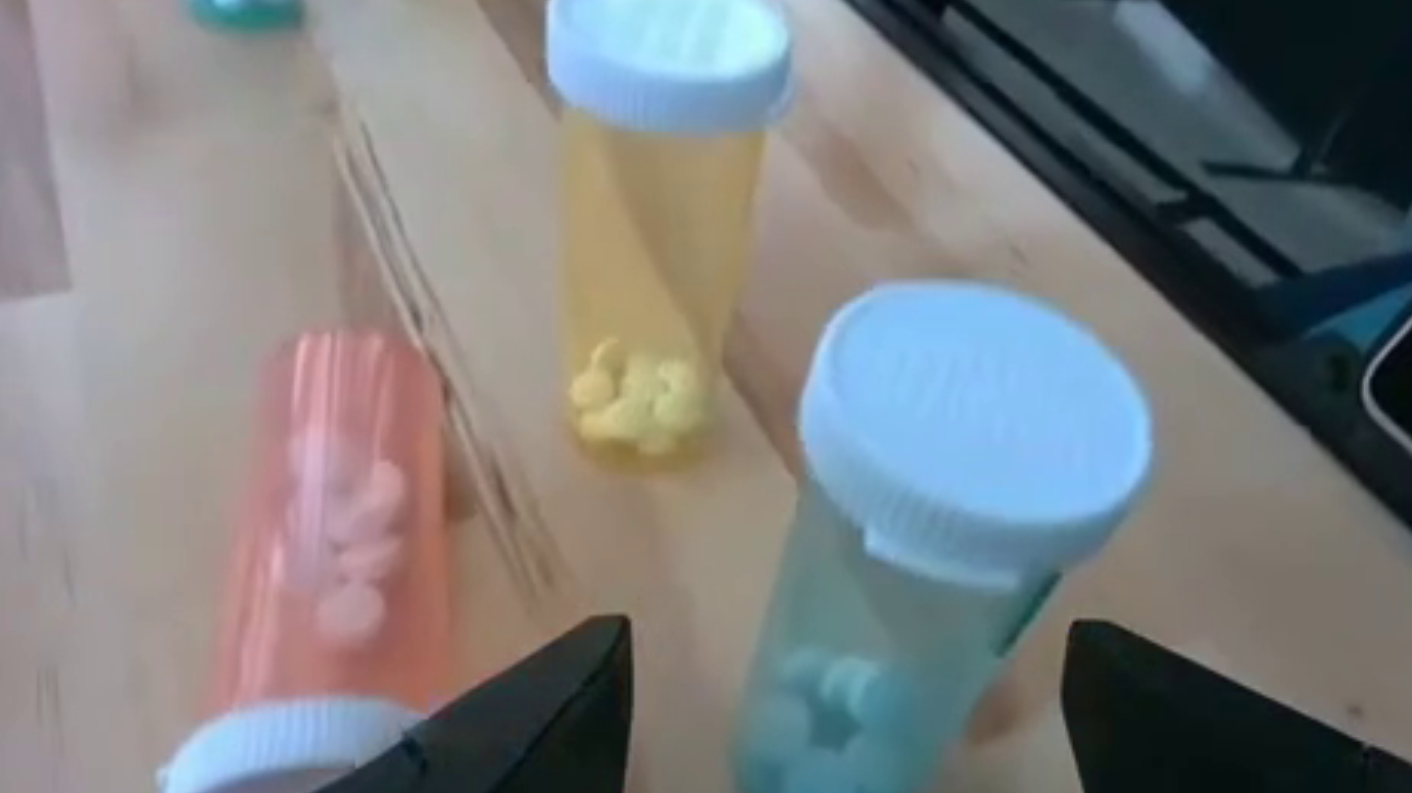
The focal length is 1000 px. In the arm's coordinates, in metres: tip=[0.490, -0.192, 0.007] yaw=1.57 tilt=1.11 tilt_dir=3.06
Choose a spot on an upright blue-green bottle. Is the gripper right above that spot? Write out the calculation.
Upright blue-green bottle: at (932, 564)
Spot straight below the gripper: (870, 668)
Gap right in the picture ≈ -0.004 m
Gap up in the picture ≈ -0.015 m (as if seen from straight overhead; perspective puts the point's pixel above the landing spot)
Picture right, in the arm's axes = (cos(yaw), sin(yaw)) = (cos(1.57), sin(1.57)) = (0.001, 1.000)
Picture up, in the arm's axes = (-sin(yaw), cos(yaw)) = (-1.000, 0.001)
Move = gap right · picture right + gap up · picture up = -0.004 · (0.001, 1.000) + (-0.015) · (-1.000, 0.001) = (0.015, -0.004) m
Goal = tip + move = (0.490, -0.192) + (0.015, -0.004) = (0.505, -0.196) m
Distance to move = √(0.015² + (-0.004)²) = 0.016 m
Lined up (within 0.02 m)? 0.016 < 0.02, so yes
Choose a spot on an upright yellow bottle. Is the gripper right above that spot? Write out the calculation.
Upright yellow bottle: at (653, 206)
Spot straight below the gripper: (870, 668)
Gap right in the picture ≈ -0.029 m
Gap up in the picture ≈ 0.042 m
Picture right, in the arm's axes = (cos(yaw), sin(yaw)) = (cos(1.57), sin(1.57)) = (0.001, 1.000)
Picture up, in the arm's axes = (-sin(yaw), cos(yaw)) = (-1.000, 0.001)
Move = gap right · picture right + gap up · picture up = -0.029 · (0.001, 1.000) + 0.042 · (-1.000, 0.001) = (-0.042, -0.029) m
Goal = tip + move = (0.490, -0.192) + (-0.042, -0.029) = (0.448, -0.221) m
Distance to move = √((-0.042)² + (-0.029)²) = 0.051 m
Lined up (within 0.02 m)? 0.051 ≥ 0.02, so no
